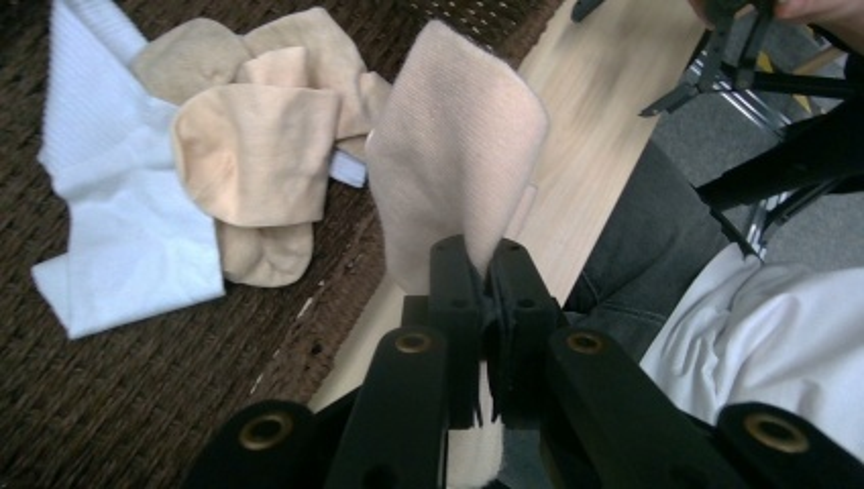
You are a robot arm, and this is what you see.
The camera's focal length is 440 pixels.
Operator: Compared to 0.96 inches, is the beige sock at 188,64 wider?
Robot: yes
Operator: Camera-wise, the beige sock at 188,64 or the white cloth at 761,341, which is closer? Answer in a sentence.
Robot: Out of the beige sock at 188,64 and the white cloth at 761,341, closest to the camera is the beige sock.
